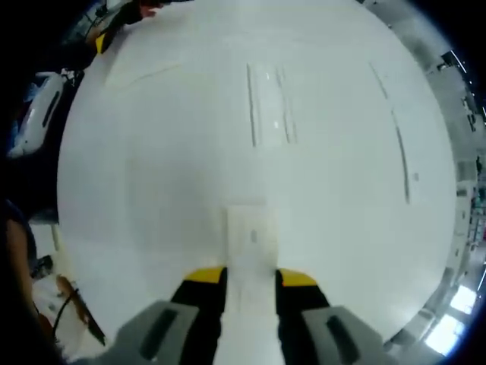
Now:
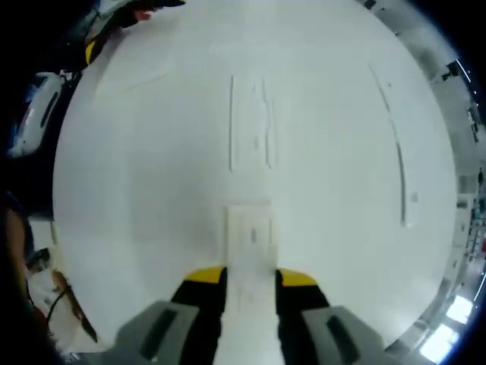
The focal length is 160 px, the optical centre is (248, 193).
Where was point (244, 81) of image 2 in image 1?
[258, 70]
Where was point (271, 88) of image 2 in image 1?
[283, 76]
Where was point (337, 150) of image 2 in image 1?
[345, 130]
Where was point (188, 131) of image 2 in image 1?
[210, 112]
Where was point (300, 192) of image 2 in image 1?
[317, 166]
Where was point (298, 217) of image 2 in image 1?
[316, 190]
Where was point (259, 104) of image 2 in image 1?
[274, 89]
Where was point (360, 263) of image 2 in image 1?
[373, 237]
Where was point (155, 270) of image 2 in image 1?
[175, 254]
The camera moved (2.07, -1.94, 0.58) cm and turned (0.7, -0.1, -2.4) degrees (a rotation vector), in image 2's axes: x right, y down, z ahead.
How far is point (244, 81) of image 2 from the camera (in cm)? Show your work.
In image 1: (258, 70)
Lens distortion: too large to triangulate
Depth: about 12.9 cm
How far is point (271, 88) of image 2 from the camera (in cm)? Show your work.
In image 1: (283, 76)
Lens distortion: too large to triangulate
Depth: about 13.1 cm
